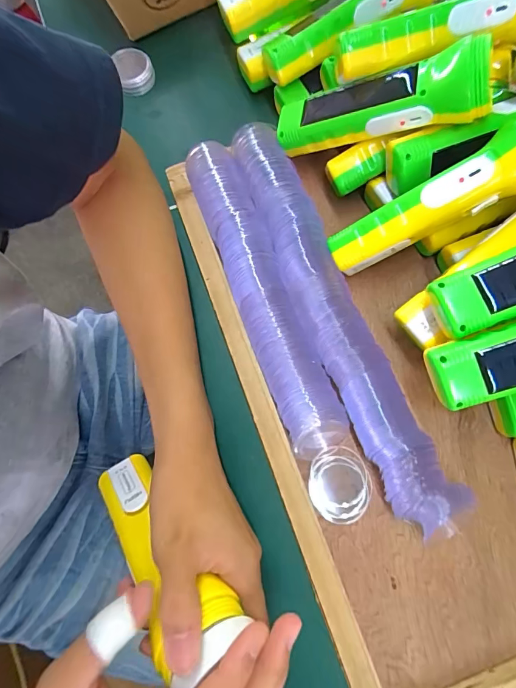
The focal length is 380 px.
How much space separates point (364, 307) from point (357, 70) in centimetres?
18.7

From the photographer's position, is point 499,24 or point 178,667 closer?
point 178,667

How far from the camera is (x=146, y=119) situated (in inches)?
15.46

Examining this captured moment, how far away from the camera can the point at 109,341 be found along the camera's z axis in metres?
0.464

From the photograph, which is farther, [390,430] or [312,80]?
[312,80]

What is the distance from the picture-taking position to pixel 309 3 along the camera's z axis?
0.348 metres

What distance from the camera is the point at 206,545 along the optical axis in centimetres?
23.7

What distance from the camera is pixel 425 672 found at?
0.919 feet

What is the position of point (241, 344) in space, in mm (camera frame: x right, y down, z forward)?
(-13, -1, 315)

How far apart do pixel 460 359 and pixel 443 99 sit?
0.184 meters

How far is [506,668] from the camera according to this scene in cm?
27.5

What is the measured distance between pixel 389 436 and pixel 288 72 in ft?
1.067

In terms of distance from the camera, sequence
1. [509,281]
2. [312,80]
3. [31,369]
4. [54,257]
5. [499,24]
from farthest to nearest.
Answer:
[54,257], [31,369], [312,80], [499,24], [509,281]

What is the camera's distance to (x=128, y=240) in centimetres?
29.9

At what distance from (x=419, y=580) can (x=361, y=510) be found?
0.203 ft

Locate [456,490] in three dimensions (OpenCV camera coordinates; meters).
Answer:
(0.139, 0.102, 0.273)

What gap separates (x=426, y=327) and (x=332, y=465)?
129 millimetres

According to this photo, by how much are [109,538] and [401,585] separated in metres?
0.316

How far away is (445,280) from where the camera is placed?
250mm

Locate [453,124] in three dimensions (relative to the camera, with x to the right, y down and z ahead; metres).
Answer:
(0.147, -0.165, 0.275)

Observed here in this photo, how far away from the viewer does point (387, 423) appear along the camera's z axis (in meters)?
0.275

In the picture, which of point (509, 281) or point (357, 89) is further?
point (357, 89)

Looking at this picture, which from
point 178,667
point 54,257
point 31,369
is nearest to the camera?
point 178,667
